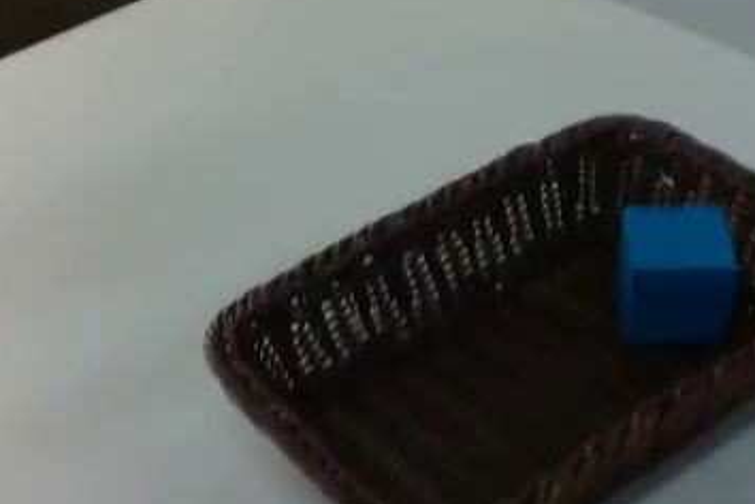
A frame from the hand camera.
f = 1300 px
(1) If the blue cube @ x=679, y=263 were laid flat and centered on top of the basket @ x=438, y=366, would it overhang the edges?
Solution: No.
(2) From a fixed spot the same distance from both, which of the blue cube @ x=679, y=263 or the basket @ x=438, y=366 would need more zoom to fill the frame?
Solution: The blue cube.
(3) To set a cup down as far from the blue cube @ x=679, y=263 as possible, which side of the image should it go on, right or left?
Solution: Left.
